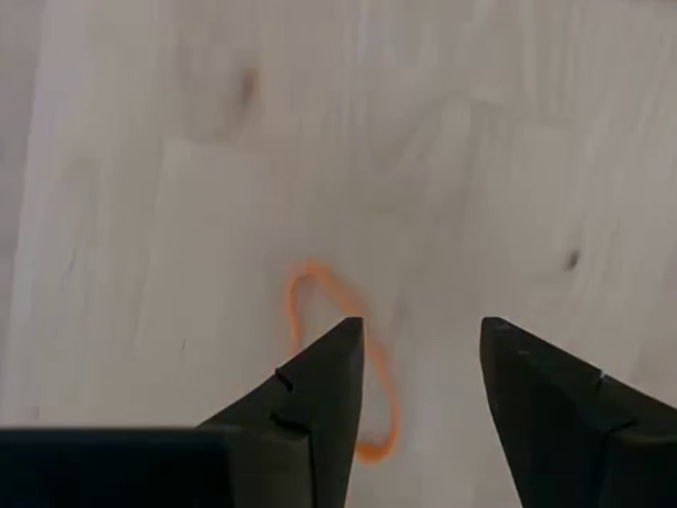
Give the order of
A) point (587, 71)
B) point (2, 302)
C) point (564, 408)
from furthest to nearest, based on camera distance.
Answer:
point (2, 302) → point (587, 71) → point (564, 408)

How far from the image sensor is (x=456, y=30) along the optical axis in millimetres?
157

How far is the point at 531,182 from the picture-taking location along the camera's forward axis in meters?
0.160

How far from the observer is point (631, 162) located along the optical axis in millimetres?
156

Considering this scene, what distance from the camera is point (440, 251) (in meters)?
0.166

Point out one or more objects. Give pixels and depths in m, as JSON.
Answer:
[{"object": "bare wooden table", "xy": [600, 170], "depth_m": 0.158}]

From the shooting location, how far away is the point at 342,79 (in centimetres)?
16.2

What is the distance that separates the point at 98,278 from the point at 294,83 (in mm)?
103

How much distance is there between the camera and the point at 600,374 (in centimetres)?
7.0

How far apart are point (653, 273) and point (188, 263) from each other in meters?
0.174

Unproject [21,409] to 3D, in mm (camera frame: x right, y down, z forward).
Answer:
(-124, 61, 188)

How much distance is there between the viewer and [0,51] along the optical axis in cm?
17.1

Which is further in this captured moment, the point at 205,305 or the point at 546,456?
the point at 205,305

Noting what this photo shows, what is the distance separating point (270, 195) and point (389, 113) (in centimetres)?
5.2

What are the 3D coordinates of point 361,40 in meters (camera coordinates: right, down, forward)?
(0.008, -0.075, 0.160)

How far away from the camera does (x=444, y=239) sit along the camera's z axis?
0.166 meters

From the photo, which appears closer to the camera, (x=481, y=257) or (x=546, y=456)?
(x=546, y=456)

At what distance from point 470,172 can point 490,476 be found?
0.119m
